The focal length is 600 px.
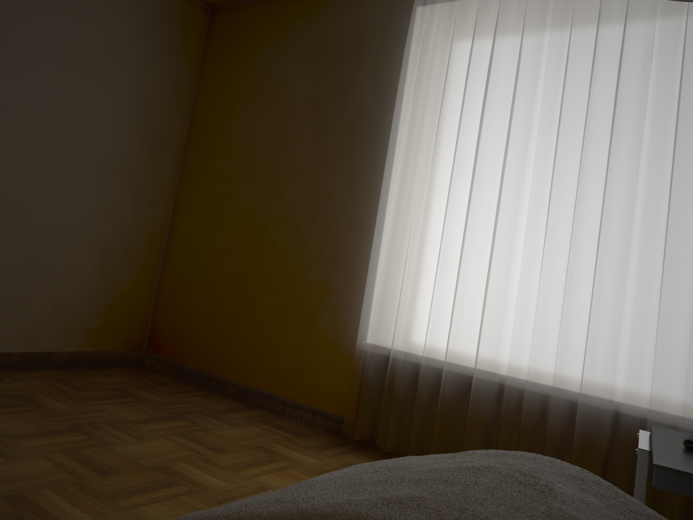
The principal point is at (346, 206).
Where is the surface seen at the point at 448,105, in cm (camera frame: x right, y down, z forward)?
(48, -48, 285)

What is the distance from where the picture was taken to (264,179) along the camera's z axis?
3.57m

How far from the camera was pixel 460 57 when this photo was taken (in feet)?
9.44

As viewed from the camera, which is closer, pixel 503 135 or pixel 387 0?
pixel 503 135

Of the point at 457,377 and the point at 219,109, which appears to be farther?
the point at 219,109

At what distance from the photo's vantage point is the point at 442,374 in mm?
2632

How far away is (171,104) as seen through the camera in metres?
3.97

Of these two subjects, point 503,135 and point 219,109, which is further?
point 219,109

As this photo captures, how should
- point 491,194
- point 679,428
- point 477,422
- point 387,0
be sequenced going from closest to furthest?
point 679,428 < point 477,422 < point 491,194 < point 387,0

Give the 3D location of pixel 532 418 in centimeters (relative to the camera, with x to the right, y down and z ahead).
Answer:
(73, 84, 236)

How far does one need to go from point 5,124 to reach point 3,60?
0.33 meters

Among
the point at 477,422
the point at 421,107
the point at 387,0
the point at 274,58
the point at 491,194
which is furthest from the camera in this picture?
the point at 274,58

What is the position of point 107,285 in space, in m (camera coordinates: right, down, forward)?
(-1.47, 0.49, 3.67)

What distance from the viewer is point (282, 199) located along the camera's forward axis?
3.46 m

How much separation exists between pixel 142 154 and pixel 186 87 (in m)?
0.57

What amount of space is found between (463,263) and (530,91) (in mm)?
806

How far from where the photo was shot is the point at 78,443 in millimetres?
2265

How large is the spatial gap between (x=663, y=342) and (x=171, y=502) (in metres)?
1.76

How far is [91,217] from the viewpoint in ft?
11.7

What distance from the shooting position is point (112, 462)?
2134 millimetres

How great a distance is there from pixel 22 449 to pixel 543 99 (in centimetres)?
244

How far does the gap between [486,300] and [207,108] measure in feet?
7.75

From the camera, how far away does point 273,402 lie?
3.22 metres
